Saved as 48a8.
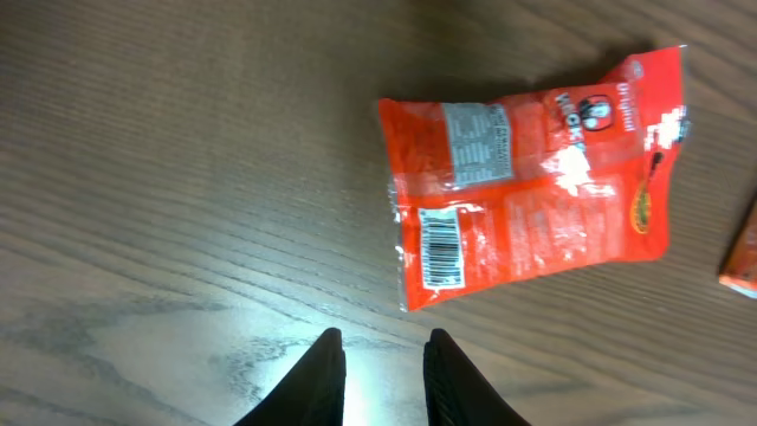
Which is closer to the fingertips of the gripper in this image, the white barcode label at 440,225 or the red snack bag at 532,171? white barcode label
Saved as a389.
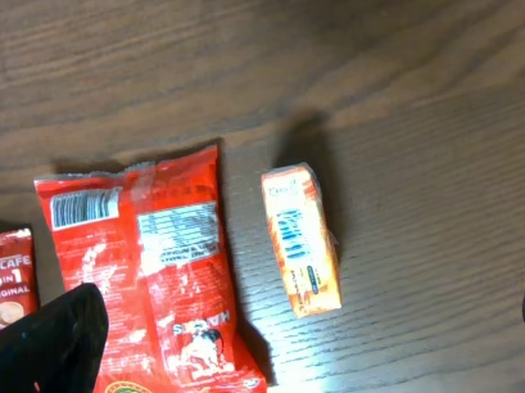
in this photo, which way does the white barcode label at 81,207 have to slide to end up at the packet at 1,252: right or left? left
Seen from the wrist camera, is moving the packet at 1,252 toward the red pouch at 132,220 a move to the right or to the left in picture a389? right
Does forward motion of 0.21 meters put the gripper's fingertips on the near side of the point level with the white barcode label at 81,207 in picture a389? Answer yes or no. no
